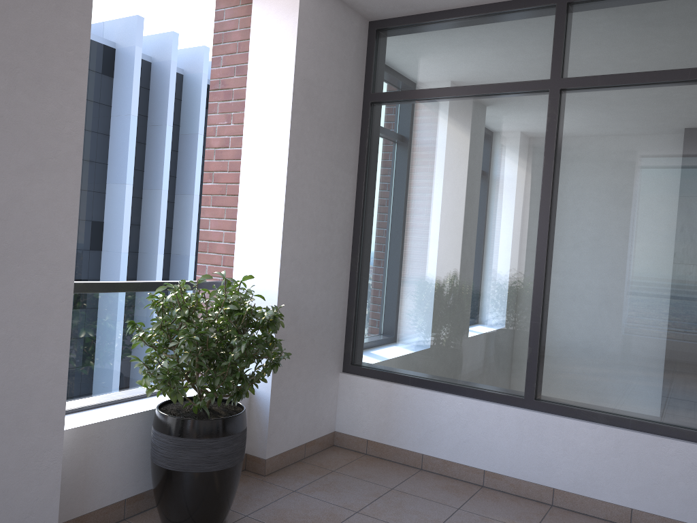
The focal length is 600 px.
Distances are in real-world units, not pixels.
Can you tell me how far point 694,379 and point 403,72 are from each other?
249 cm

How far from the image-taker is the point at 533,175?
11.6ft

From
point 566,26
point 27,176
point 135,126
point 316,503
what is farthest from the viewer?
point 135,126

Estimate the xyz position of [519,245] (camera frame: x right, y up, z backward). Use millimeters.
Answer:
(1012, 95, -3569)

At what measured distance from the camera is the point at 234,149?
3.66m

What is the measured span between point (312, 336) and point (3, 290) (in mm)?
1982

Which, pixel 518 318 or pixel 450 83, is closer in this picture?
pixel 518 318

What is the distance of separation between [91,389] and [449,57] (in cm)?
282

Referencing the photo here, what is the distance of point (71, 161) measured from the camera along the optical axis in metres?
2.30

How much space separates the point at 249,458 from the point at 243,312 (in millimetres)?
1255

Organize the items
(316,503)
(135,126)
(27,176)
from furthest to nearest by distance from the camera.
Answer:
(135,126) > (316,503) > (27,176)

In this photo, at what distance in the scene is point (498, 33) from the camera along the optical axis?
3.66m

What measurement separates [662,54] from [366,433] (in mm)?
2837

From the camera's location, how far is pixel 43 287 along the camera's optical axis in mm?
2244

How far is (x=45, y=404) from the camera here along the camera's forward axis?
2.29 meters

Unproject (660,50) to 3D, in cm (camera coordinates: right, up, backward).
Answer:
(166, 112, -321)

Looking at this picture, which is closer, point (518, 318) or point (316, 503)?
point (316, 503)

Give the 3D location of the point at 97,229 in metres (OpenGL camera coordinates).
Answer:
(-25.06, 3.16, -60.30)

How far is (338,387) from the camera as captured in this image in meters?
4.12

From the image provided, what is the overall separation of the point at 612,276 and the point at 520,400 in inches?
34.7

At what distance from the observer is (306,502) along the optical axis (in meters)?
3.18

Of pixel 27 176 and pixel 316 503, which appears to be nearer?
pixel 27 176

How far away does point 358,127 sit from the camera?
4.09m
